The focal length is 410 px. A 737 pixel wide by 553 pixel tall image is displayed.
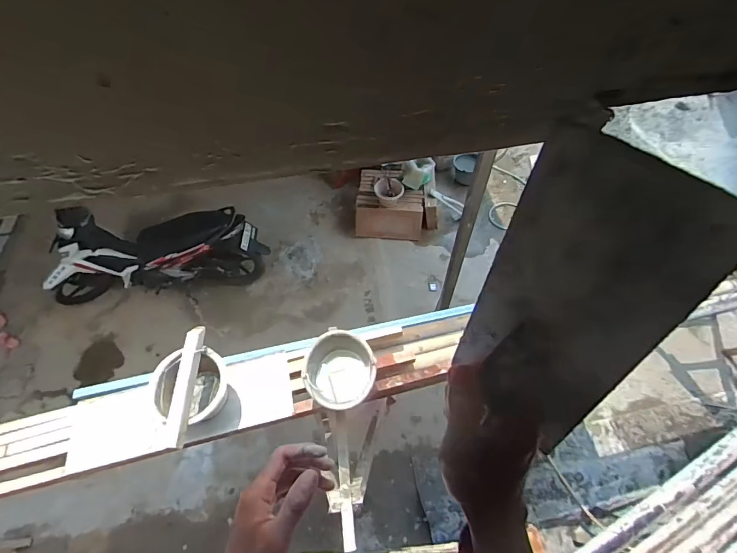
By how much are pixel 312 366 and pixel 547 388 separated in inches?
42.62

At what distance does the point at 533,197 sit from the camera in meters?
0.22

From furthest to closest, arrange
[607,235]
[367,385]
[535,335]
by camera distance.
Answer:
1. [367,385]
2. [535,335]
3. [607,235]

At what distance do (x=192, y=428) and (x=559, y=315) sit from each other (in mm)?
1394

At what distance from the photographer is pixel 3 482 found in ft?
4.42

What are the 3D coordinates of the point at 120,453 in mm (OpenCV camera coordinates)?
(-838, 600, 1369)

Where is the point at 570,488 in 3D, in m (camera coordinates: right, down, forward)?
(1.164, 1.224, 2.355)

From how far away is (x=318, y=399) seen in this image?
1280 mm

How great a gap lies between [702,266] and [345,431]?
1.44 meters

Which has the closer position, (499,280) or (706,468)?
(499,280)

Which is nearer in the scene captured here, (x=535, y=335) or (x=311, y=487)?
(x=535, y=335)

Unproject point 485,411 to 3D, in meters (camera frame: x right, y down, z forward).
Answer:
(0.081, 0.094, 0.284)

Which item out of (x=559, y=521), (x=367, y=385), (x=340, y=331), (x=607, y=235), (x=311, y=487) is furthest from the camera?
(x=559, y=521)

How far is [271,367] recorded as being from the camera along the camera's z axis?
1465mm

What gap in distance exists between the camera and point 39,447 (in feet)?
4.54

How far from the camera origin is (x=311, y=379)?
4.329ft

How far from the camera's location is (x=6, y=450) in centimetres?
137.7

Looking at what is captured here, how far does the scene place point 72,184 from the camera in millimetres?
241

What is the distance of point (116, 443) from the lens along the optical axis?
4.532 feet

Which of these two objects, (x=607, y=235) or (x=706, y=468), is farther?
(x=706, y=468)

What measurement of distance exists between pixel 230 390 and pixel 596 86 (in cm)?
143.5

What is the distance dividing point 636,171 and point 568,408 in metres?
0.20

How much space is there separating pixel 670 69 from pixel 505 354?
0.666ft
